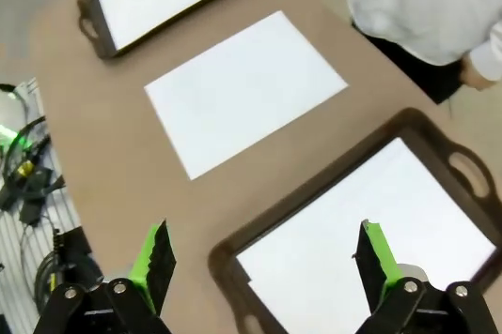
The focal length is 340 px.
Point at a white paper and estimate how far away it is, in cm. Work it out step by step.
Position in the image: (252, 84)
Endpoints: (167, 133), (314, 48)
Apparent size = √((314 − 167)² + (133 − 48)²) = 170 px
Real size ≈ 29.4 cm
Depth = focal length × real size / apparent size = 340 × 29.4 / 170 = 58.8 cm
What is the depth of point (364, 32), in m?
0.757
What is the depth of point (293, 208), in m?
0.461
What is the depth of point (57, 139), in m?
0.577
